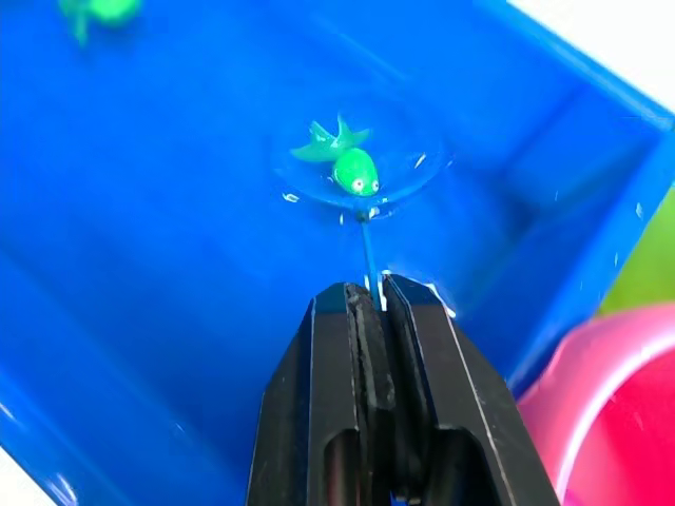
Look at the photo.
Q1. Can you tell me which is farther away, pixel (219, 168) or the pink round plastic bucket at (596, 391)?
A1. I'd go with pixel (219, 168).

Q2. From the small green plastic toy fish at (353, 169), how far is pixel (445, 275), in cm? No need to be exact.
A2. Around 6 cm, point to point.

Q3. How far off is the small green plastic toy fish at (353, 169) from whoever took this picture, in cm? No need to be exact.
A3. Somewhere near 18 cm.

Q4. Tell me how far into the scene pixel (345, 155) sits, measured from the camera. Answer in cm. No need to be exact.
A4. 19 cm, roughly.

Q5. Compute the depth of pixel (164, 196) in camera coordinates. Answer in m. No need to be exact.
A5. That's 0.18 m.

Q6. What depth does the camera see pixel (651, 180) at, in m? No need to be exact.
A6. Maybe 0.14 m.

